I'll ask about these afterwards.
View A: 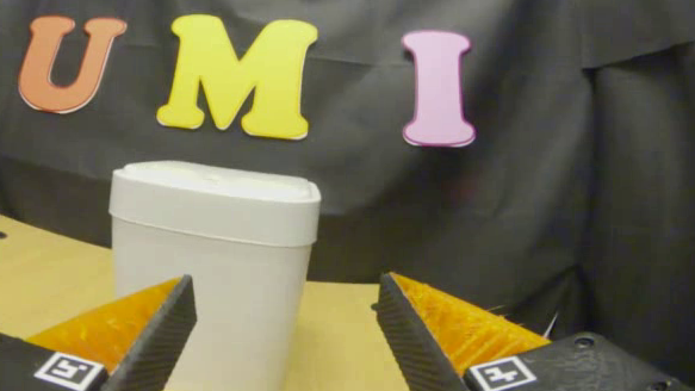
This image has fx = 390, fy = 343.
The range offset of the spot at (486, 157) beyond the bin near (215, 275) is 515 millimetres.
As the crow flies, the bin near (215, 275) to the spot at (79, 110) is 727 millimetres.
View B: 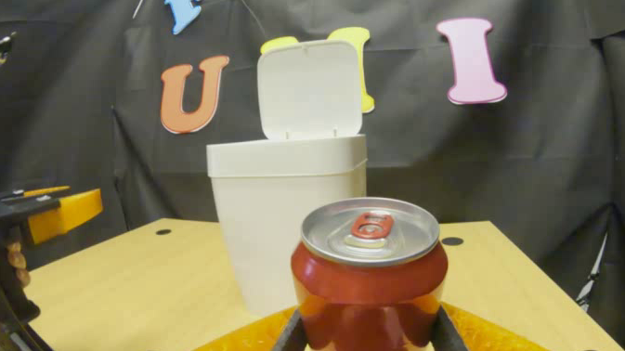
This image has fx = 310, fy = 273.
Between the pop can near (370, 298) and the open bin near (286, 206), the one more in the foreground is the pop can.
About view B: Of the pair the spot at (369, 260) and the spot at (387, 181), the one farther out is the spot at (387, 181).
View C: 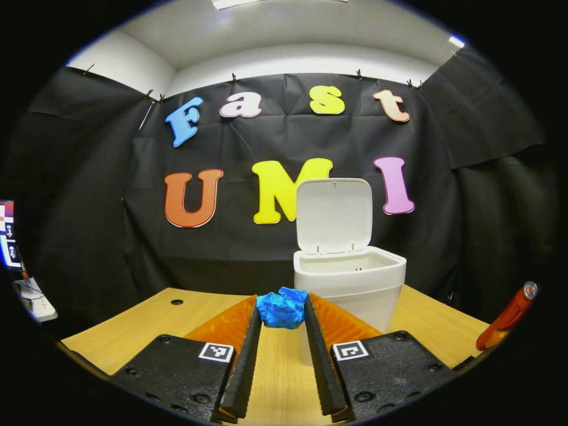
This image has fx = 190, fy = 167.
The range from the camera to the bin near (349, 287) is 221 millimetres.
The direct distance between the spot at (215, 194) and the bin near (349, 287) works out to 630 millimetres.
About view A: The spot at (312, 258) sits 857 millimetres from the camera.
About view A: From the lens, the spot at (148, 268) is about 316 millimetres away.
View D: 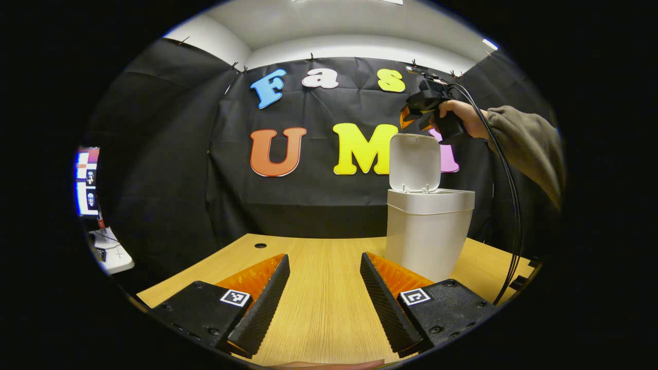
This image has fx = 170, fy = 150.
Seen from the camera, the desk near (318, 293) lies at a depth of 300 millimetres.
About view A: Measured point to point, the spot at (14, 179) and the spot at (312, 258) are 809 millimetres apart.
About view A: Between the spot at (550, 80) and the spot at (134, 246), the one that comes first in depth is the spot at (134, 246).
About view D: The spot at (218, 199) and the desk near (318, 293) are 651 millimetres apart.
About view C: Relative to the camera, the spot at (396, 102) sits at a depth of 738 millimetres.
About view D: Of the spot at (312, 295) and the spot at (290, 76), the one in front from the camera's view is the spot at (312, 295).
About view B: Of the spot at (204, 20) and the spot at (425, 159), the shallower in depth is the spot at (425, 159).
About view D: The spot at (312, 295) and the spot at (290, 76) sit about 1105 millimetres from each other.
